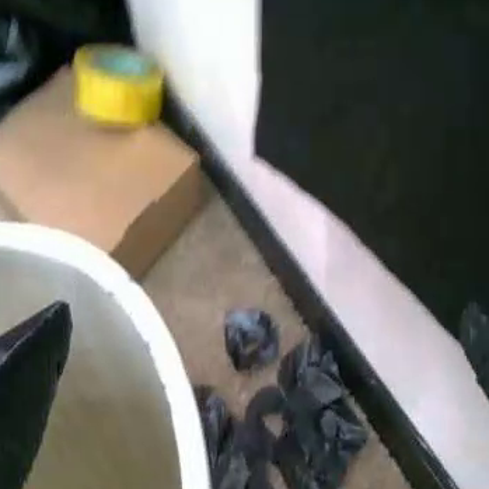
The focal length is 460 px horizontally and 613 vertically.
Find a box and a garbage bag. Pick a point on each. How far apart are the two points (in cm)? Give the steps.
Box: at (125, 189), depth ≈ 55.8 cm
Garbage bag: at (250, 329), depth ≈ 52.2 cm
Gap across the image ≈ 19.7 cm
Depth gap = 55.8 − 52.2 = 3.6 cm
Straight-line distance = √(gap across the image² + depth gap²) = √(19.7² + 3.6²) = 20.0 cm
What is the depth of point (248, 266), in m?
0.567
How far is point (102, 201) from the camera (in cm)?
55.5
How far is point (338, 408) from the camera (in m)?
0.457
